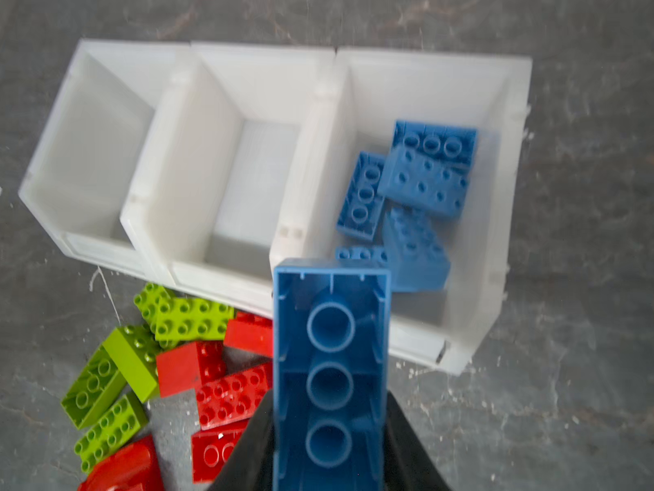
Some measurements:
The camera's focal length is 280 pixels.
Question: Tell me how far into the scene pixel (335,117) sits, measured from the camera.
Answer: Depth: 0.178 meters.

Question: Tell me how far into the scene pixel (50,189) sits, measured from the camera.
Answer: Depth: 0.240 meters.

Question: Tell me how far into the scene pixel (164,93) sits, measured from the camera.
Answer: Depth: 0.216 meters.

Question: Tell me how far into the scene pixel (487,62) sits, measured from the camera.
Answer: Depth: 0.163 meters.

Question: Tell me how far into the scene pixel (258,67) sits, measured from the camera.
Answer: Depth: 0.210 meters.

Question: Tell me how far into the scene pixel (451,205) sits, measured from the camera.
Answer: Depth: 0.203 meters.

